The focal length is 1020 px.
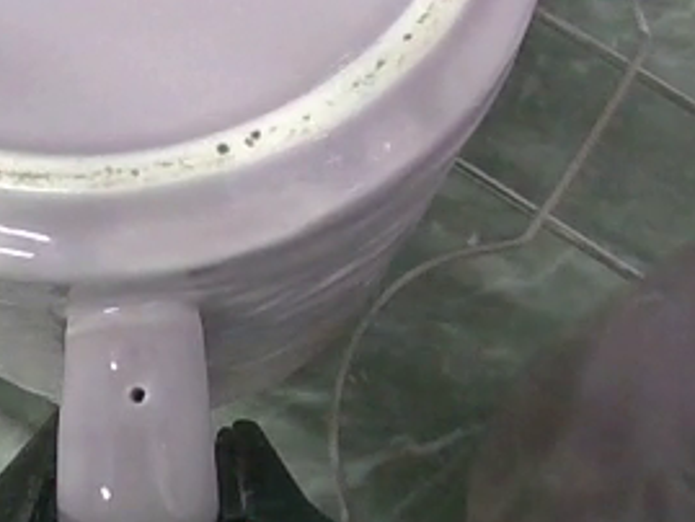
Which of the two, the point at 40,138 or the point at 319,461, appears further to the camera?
the point at 319,461

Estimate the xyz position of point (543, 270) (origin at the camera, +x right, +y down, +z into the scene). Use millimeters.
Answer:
(47, 3, 255)

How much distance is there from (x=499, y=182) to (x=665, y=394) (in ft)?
0.463

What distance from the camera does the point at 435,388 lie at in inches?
9.48

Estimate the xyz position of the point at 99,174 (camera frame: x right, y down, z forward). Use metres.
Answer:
(-0.025, -0.009, 0.099)

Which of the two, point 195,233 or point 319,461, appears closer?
point 195,233

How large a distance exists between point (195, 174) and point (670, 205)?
191 millimetres

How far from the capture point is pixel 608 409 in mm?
136

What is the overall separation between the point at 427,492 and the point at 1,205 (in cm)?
15.6

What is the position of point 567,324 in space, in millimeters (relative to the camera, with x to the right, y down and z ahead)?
(51, 15, 252)

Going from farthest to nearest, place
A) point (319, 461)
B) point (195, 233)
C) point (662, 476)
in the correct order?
point (319, 461) → point (662, 476) → point (195, 233)

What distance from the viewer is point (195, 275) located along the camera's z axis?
0.103 m

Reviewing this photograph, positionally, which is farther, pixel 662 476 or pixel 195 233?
pixel 662 476

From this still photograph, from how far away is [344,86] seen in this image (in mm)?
105

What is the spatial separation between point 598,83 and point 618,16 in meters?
0.021

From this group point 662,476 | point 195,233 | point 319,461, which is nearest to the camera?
point 195,233

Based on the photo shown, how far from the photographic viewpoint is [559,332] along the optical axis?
25.0 cm

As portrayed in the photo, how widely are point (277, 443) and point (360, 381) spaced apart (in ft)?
0.080

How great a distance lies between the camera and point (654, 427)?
0.410 ft

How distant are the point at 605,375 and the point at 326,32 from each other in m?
0.062

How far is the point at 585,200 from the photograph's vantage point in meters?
0.263

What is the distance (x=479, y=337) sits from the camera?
247 mm

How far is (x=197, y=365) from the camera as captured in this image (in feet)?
0.356
